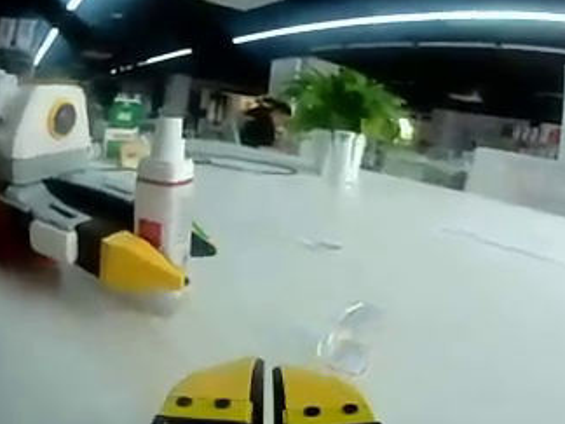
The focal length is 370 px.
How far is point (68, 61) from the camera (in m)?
4.75
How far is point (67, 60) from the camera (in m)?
4.74
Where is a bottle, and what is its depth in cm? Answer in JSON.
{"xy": [166, 173], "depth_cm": 19.3}
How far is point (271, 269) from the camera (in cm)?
30.6
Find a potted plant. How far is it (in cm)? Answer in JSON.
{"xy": [340, 103], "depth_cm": 94.1}
